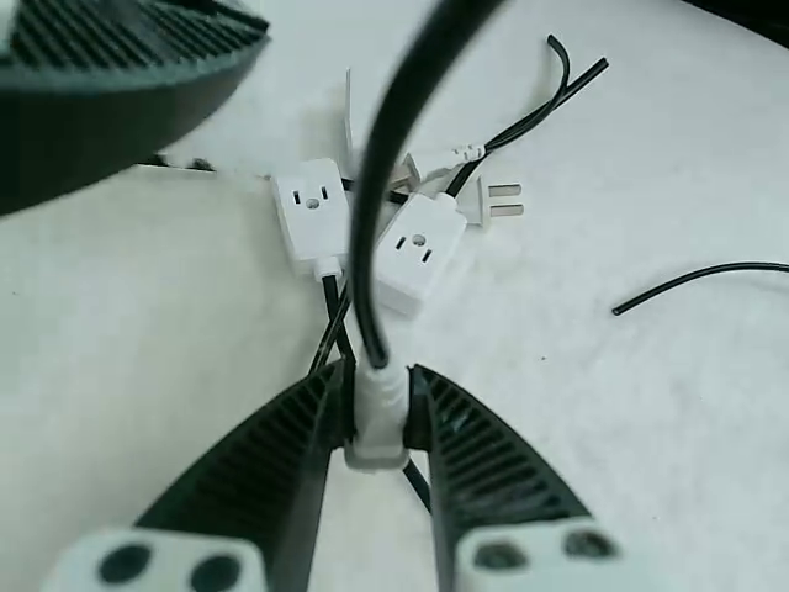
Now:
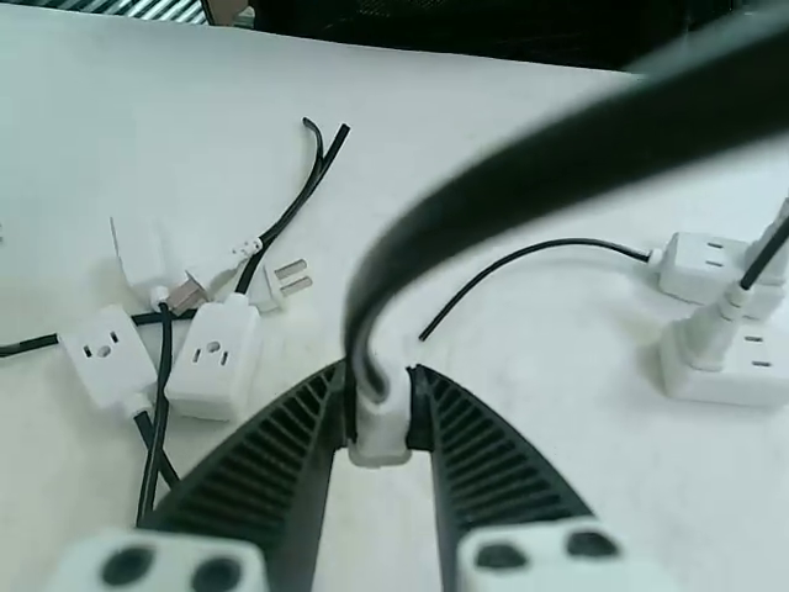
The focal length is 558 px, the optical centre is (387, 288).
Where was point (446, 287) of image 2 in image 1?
[652, 270]
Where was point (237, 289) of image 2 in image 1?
[447, 190]
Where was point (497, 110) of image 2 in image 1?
[763, 103]
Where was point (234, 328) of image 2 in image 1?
[444, 230]
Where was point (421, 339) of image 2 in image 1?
[614, 312]
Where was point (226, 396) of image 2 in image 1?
[419, 293]
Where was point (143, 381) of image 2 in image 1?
[341, 246]
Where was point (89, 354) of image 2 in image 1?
[298, 201]
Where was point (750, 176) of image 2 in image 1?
out of view
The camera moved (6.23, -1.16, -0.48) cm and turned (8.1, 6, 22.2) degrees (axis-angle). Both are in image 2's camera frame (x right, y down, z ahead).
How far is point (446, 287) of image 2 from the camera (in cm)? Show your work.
Match in image 1: (652, 270)
Lens distortion: small
Corrected for the turn = (652, 270) rotated by (-8.1, -6, -22.2) degrees = (573, 263)
Disparity in x = 573 - 446 = 127 px
Pixels from centre = 573 - 387 = 186 px
Depth = (focal length × move right - pixels from centre × move ahead) / disparity = (558 × 6.23 - 186 × (-0.48)) / 127 = (3476.34 - (-89.28)) / 127 = 3565.62 / 127 = 28.1 cm
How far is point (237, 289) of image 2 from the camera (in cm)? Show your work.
Match in image 1: (447, 190)
Lens distortion: small
Corrected for the turn = (447, 190) rotated by (-8.1, -6, -22.2) degrees = (364, 264)
Disparity in x = 364 - 237 = 127 px
Pixels from centre = 364 - 387 = -23 px
Depth = (focal length × move right - pixels from centre × move ahead) / disparity = (558 × 6.23 - (-23) × (-0.48)) / 127 = (3476.34 - 11.04) / 127 = 3465.3 / 127 = 27.3 cm
